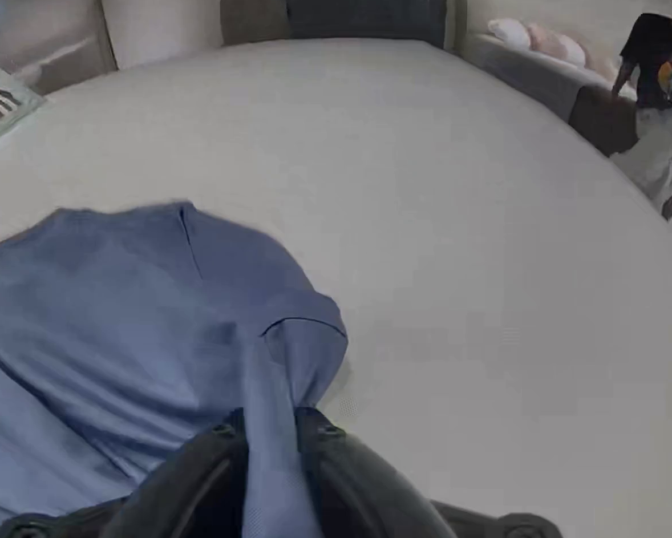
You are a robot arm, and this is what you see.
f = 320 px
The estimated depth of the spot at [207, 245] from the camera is 7.9 inches.
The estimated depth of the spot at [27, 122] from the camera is 23.4 inches.
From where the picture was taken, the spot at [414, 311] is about 7.5 inches away.
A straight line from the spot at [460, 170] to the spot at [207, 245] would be 9.9 inches long.
